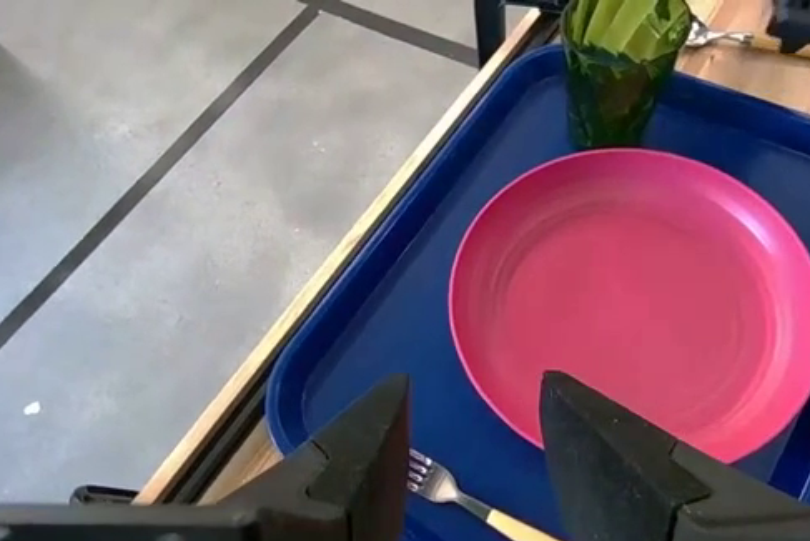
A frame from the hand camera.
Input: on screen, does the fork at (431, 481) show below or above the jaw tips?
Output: below
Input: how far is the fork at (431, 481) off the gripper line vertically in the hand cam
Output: 18.9 cm down
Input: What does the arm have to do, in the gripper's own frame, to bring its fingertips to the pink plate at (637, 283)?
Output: 14.5 cm to the right, 7.0 cm down, 29.5 cm forward
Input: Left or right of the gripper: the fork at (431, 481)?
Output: left
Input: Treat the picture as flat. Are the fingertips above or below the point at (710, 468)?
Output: above
